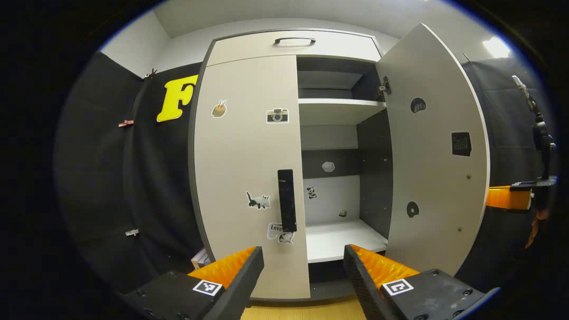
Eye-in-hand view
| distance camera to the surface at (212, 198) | 36.4 cm. |
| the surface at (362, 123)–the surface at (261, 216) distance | 50.4 cm. |
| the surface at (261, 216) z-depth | 35.9 cm. |
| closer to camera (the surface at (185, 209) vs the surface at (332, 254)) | The surface at (332, 254). |
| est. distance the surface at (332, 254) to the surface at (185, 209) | 76.3 cm. |
